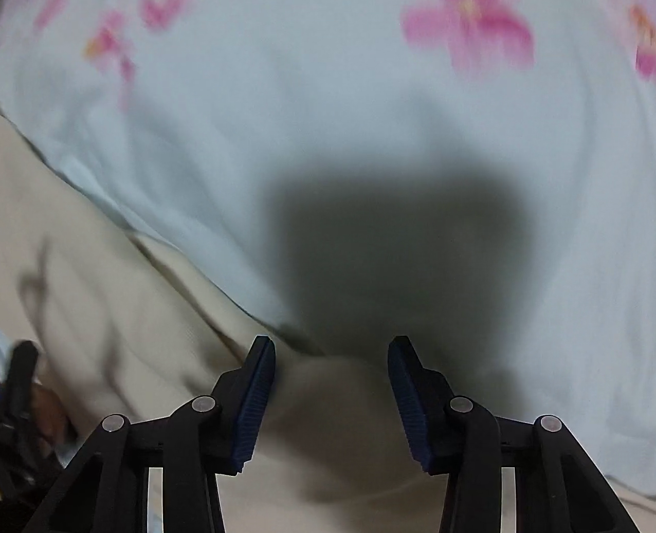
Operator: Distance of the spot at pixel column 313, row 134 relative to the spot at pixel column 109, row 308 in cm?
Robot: Roughly 14.0cm
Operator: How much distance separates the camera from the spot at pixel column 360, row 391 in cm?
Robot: Roughly 11.4cm
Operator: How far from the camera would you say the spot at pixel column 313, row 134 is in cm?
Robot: Roughly 9.6cm
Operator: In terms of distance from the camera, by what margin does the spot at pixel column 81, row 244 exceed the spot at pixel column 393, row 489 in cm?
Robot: Roughly 3.5cm
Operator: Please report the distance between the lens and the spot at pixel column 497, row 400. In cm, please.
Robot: Roughly 10.9cm
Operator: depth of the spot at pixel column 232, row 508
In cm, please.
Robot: Roughly 13.0cm
